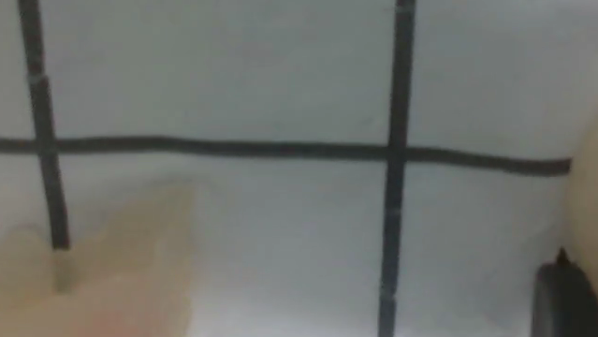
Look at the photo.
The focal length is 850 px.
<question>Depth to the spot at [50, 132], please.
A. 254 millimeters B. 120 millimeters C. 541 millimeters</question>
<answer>B. 120 millimeters</answer>
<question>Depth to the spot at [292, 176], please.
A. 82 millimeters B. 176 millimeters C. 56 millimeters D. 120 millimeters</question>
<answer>D. 120 millimeters</answer>
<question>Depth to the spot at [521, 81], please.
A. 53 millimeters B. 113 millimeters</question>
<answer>B. 113 millimeters</answer>
